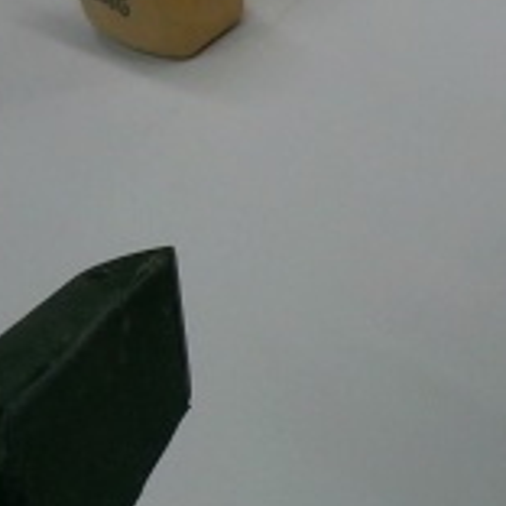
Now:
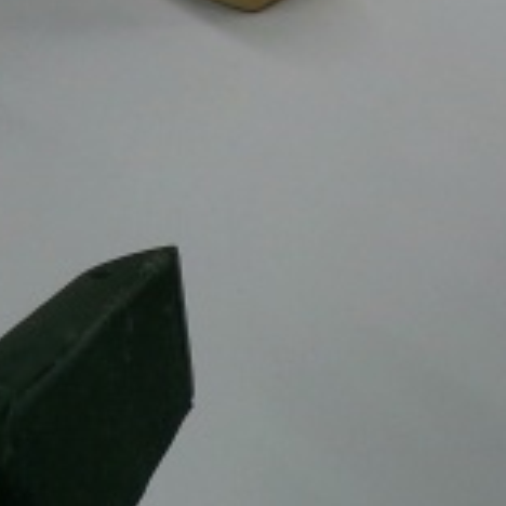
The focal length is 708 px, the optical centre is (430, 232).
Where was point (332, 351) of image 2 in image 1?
[288, 375]
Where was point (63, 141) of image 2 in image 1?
[5, 207]
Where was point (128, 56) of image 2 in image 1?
[65, 118]
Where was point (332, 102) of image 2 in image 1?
[270, 133]
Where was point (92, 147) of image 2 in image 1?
[35, 210]
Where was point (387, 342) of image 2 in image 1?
[343, 358]
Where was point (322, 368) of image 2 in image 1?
[280, 393]
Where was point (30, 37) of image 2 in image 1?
out of view
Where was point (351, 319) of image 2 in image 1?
[305, 341]
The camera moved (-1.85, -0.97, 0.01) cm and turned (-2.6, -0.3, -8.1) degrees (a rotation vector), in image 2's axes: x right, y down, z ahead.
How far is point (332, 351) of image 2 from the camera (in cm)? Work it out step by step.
Same point in image 1: (288, 375)
Lens distortion: small
Corrected for the turn = (288, 375) rotated by (2.6, 0.3, 8.1) degrees = (277, 321)
Disparity in x = 277 - 332 = -55 px
Pixels from centre = 277 - 430 = -153 px
Depth = (focal length * move right - pixels from centre * move ahead) / disparity = (708 * (-1.85) - (-153) * 0.01) / (-55) = (-1309.8 - (-1.53)) / (-55) = -1308.27 / (-55) = 23.8 cm
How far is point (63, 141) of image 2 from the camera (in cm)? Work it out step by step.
Same point in image 1: (5, 207)
Lens distortion: small
Corrected for the turn = (5, 207) rotated by (2.6, 0.3, 8.1) degrees = (18, 115)
Disparity in x = 18 - 63 = -45 px
Pixels from centre = 18 - 430 = -412 px
Depth = (focal length * move right - pixels from centre * move ahead) / disparity = (708 * (-1.85) - (-412) * 0.01) / (-45) = (-1309.8 - (-4.12)) / (-45) = -1305.68 / (-45) = 29.0 cm
